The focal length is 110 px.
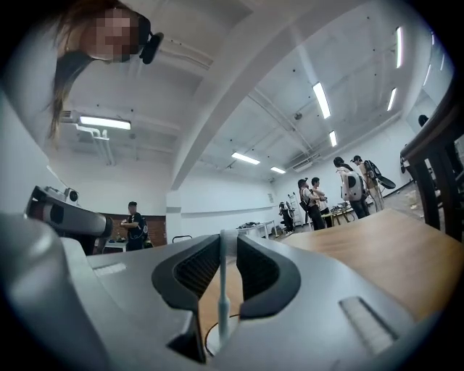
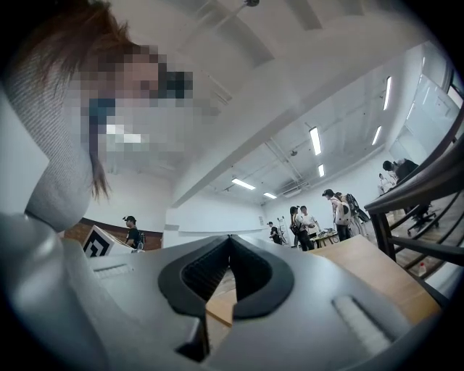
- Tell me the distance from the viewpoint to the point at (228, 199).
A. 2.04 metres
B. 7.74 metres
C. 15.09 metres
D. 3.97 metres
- D
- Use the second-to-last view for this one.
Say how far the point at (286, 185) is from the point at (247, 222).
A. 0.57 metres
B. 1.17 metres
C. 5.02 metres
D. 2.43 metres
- D
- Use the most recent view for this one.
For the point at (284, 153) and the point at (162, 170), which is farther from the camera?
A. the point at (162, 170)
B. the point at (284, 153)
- B
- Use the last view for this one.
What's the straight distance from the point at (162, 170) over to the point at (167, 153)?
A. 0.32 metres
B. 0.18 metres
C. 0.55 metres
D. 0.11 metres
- C
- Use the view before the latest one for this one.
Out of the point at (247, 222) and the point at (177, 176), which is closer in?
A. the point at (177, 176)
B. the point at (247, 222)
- A
